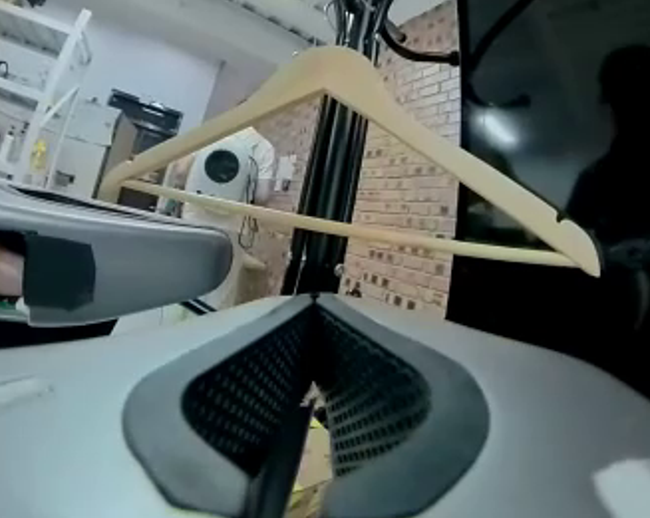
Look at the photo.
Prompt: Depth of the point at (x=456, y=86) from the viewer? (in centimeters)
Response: 108.0 centimeters, roughly.

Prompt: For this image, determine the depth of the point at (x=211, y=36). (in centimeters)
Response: The camera is 174.9 centimeters from the point at (x=211, y=36).

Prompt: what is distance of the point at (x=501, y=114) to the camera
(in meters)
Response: Somewhere near 0.241 meters.

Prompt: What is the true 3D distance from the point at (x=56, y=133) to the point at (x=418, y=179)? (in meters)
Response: They're about 2.184 meters apart.

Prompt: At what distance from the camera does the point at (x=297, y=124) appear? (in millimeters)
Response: The point at (x=297, y=124) sits about 2139 millimeters away.

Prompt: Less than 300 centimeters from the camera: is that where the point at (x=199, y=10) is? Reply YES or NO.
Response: YES.

